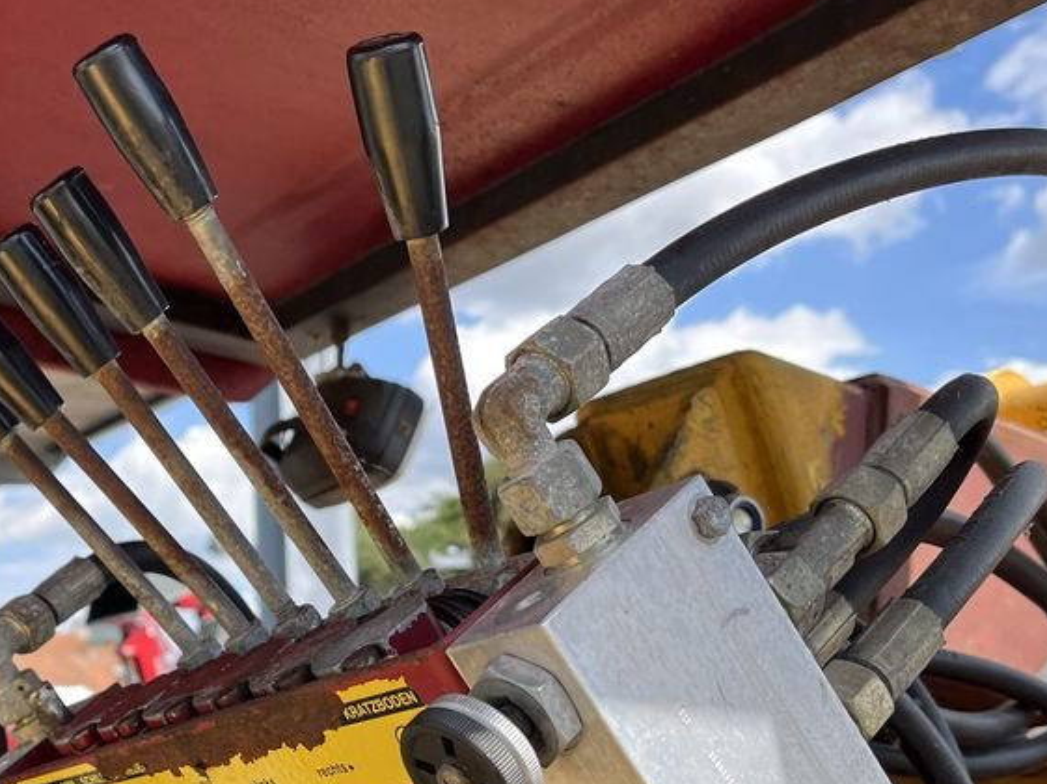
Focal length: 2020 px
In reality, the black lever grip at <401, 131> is 1.2 inches wide.
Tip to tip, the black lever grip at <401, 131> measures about 3.2 inches.
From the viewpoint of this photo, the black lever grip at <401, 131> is 31.5 inches away.
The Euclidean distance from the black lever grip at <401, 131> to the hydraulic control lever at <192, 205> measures 3.7 inches.
